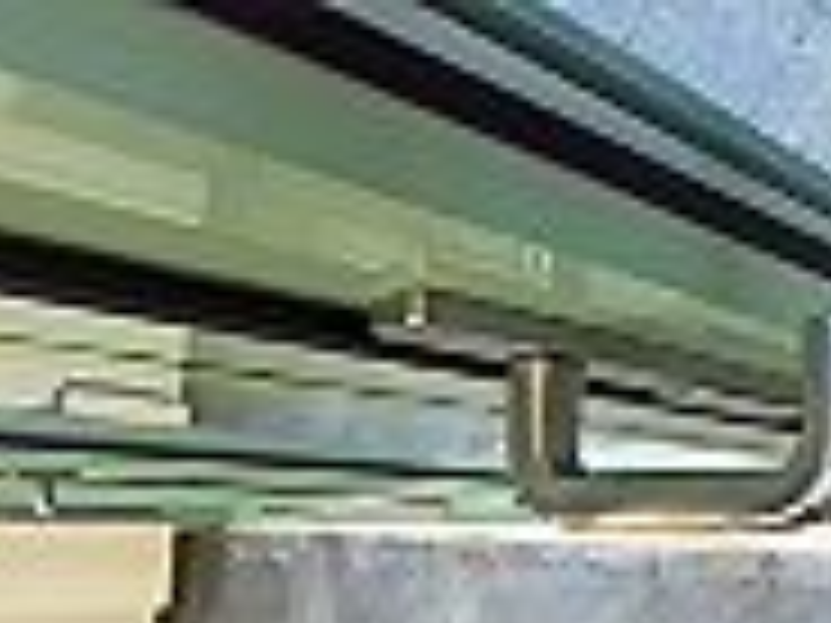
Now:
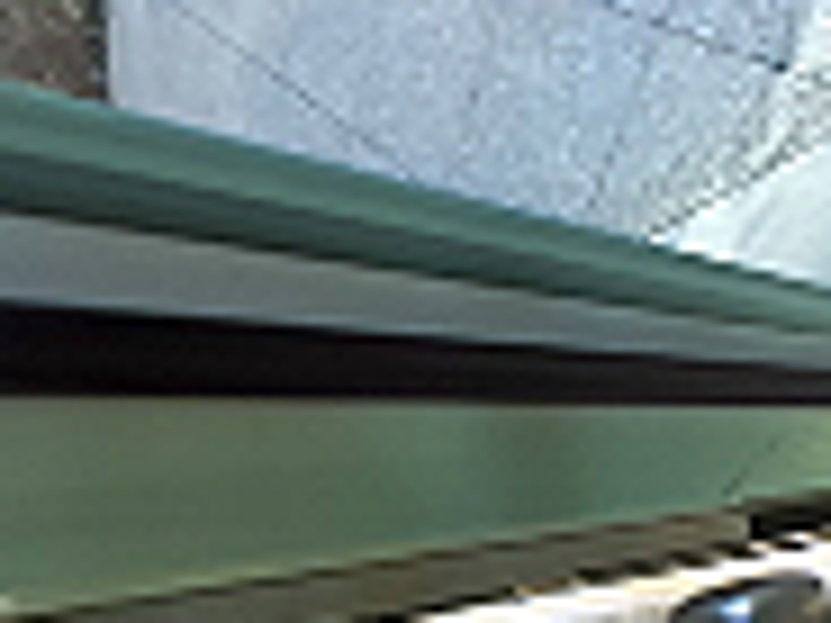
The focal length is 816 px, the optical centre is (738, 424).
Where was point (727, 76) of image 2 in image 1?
out of view
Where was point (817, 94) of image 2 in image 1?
out of view
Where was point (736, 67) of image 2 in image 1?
out of view
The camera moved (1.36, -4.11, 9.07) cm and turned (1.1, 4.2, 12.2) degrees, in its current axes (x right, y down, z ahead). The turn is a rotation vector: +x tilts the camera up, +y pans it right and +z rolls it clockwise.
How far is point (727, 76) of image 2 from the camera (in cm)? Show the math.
Match in image 1: out of view, so can't triangulate
Estimated depth ~ 140.2 cm
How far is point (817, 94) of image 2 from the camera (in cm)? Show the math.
Match in image 1: out of view, so can't triangulate
Estimated depth ~ 136.0 cm
